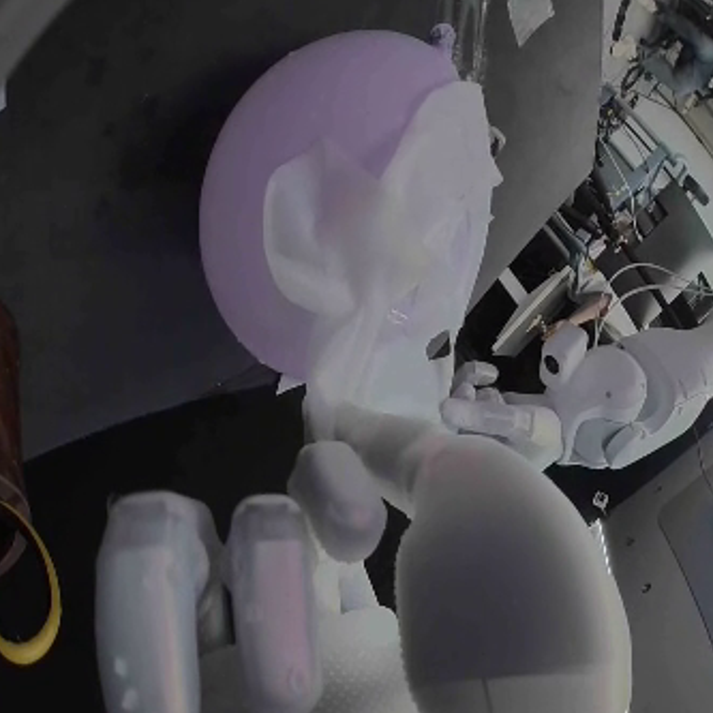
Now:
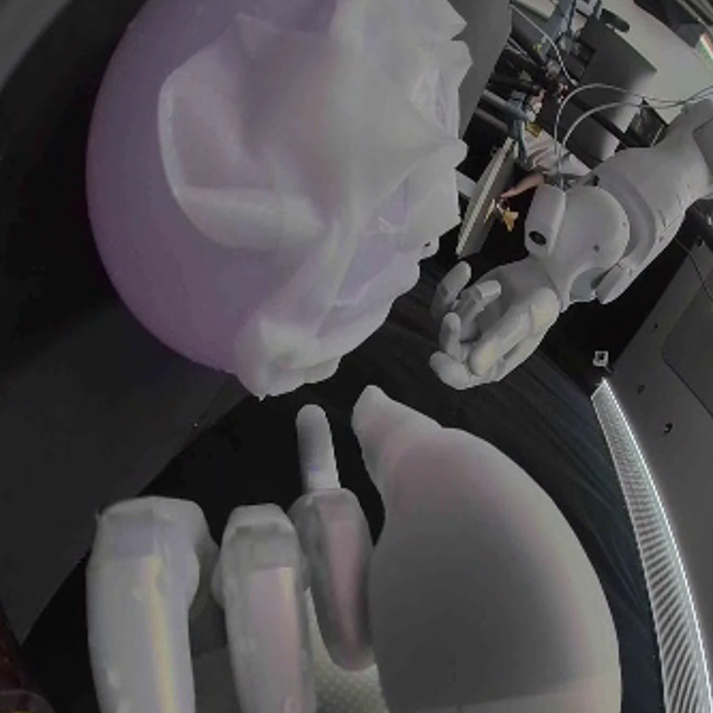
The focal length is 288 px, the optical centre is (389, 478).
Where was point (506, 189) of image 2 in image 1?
[554, 313]
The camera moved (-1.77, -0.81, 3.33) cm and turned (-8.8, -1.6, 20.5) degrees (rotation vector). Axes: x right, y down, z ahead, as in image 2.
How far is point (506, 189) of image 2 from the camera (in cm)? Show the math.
Match in image 1: (554, 313)
Lens distortion: too large to triangulate
Depth by eye ≈ 139.4 cm
